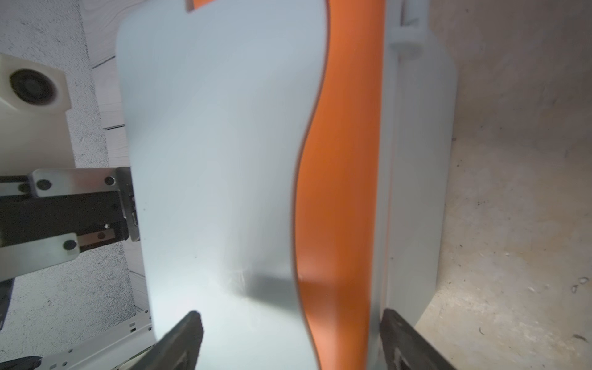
**Depth reading at the surface at x=292, y=167?**
7.8 centimeters.

**Let me check the distance from the surface at x=292, y=167 to the surface at x=140, y=209.**
11.1 centimeters.

**Work out how far the surface at x=479, y=320 is from the camera's viewpoint.**
17.3 centimeters.

**Measure how far the surface at x=63, y=301 and the surface at x=215, y=234 are from each other.**
73.1 centimeters.

**Who's closer to the camera, the surface at x=140, y=209 or the surface at x=215, y=234?**
The surface at x=215, y=234.

**So is the surface at x=102, y=68 further from the camera than 30 centimeters, would you say? (yes/no)**
Yes.

